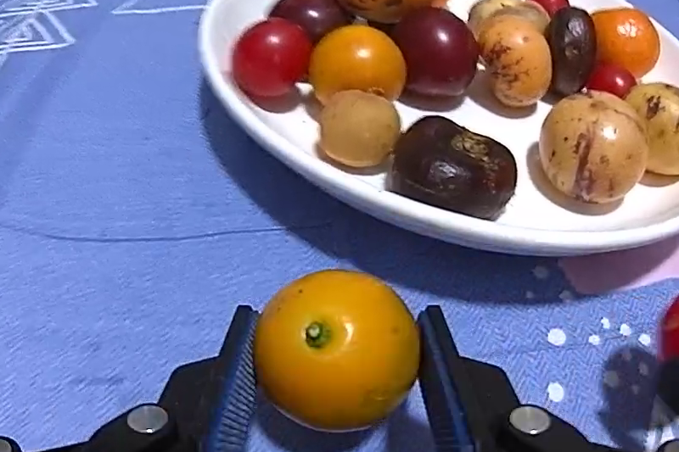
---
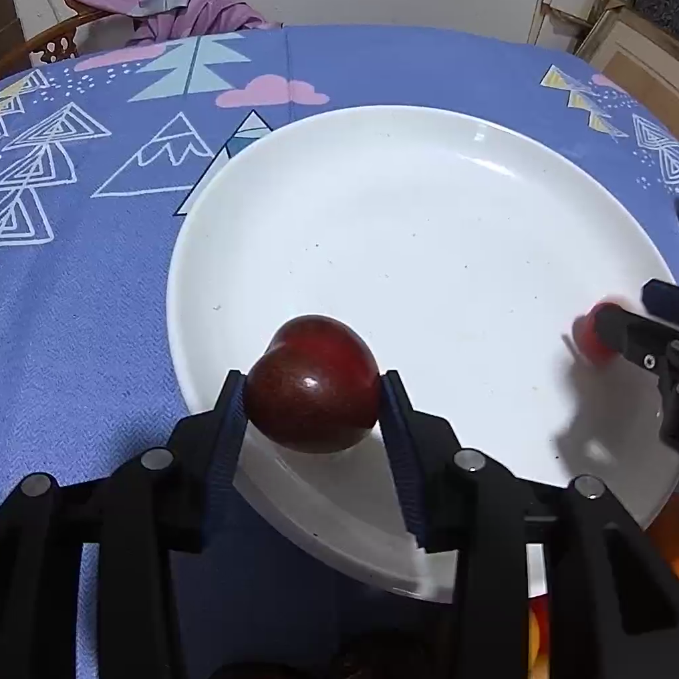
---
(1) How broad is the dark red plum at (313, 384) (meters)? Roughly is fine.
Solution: 0.04 meters
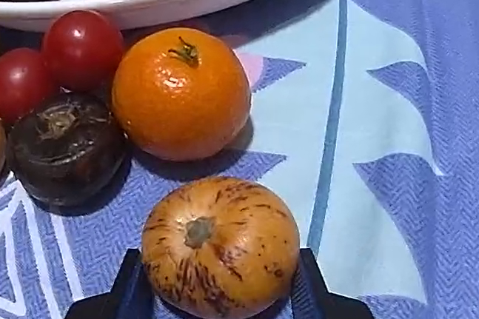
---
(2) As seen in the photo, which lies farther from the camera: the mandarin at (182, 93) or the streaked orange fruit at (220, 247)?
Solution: the mandarin
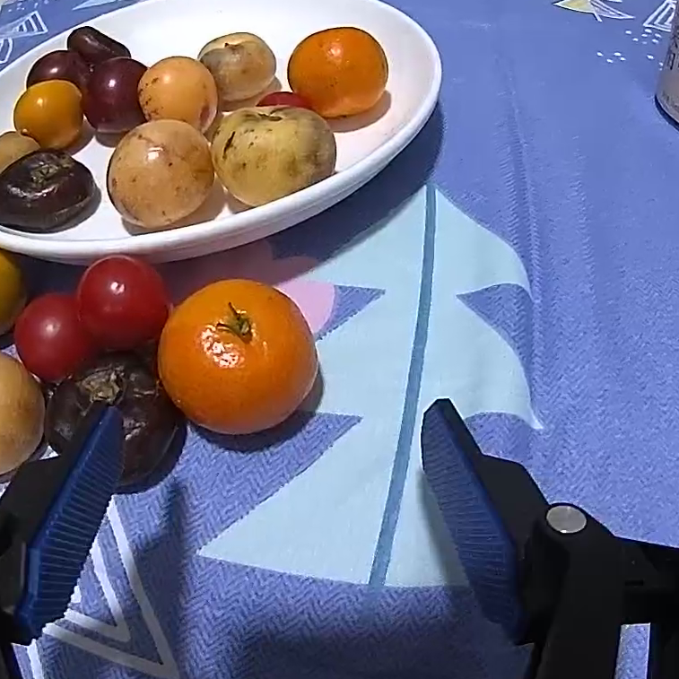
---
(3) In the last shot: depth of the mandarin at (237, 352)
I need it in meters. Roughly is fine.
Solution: 0.14 meters
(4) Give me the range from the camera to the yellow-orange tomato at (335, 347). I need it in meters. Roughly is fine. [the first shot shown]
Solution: 0.10 meters
